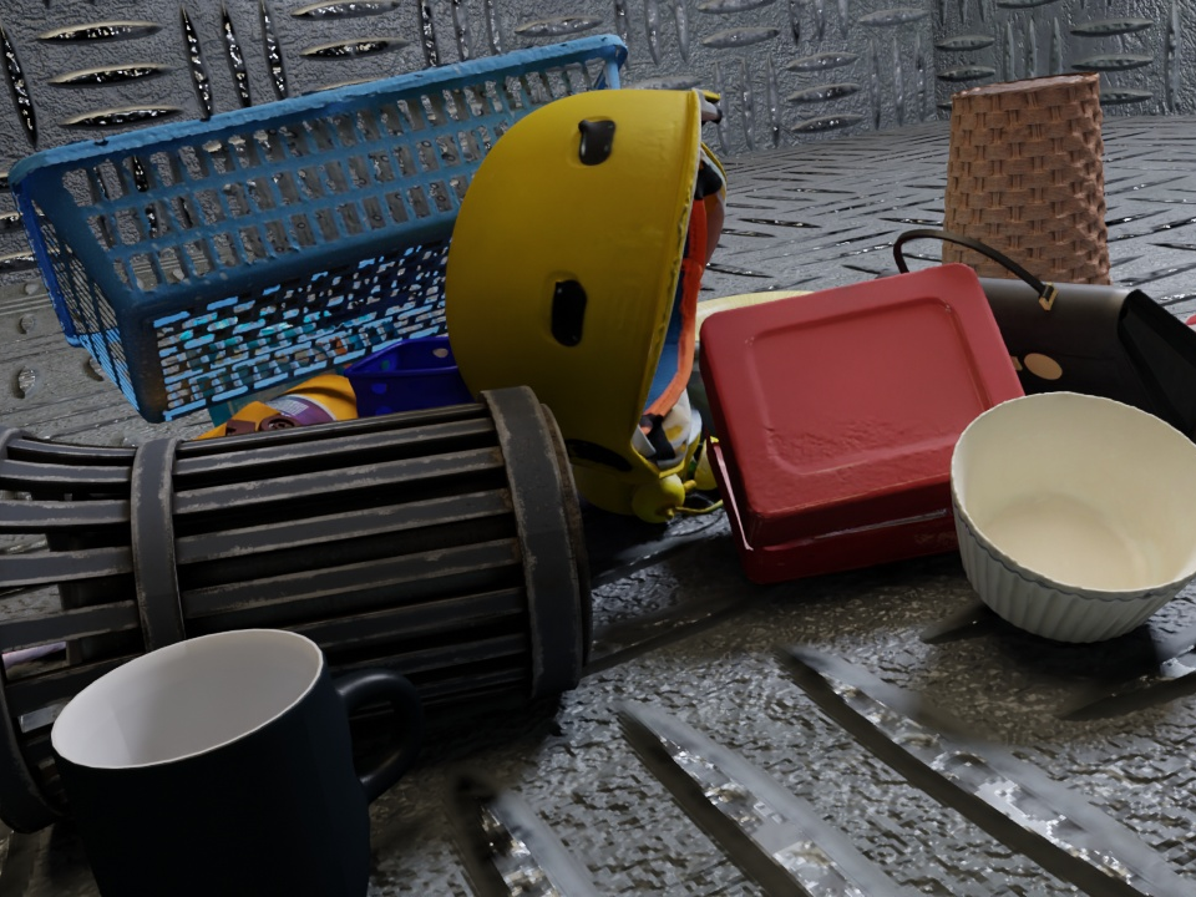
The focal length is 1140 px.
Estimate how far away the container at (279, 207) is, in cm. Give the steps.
Endpoints: (9, 185), (627, 55)
Real size ≈ 41.0 cm
Size in pixels = √((627 − 9)² + (185 − 55)²) = 632 px
Distance from the camera = focal length × real size / size in pixels = 1140 × 41.0 / 632 = 74.0 cm
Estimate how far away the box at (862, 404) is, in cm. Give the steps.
Endpoints: (711, 452), (1022, 388)
Real size ≈ 16.8 cm
Size in pixels = √((1022 − 711)² + (452 − 388)²) = 318 px
Distance from the camera = focal length × real size / size in pixels = 1140 × 16.8 / 318 = 60.2 cm
